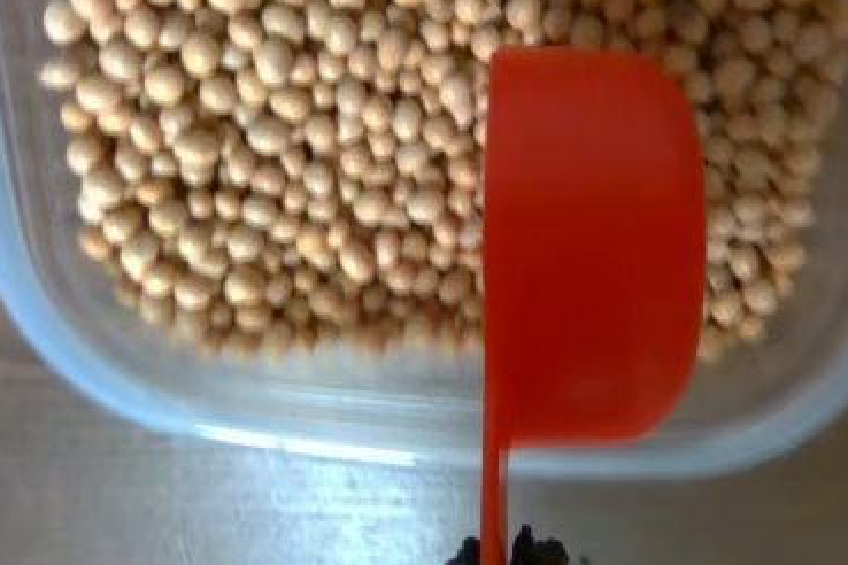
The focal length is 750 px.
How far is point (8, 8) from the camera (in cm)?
11.7
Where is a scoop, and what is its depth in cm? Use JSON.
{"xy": [594, 159], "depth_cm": 9.0}
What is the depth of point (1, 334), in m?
0.212
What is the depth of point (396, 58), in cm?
13.2
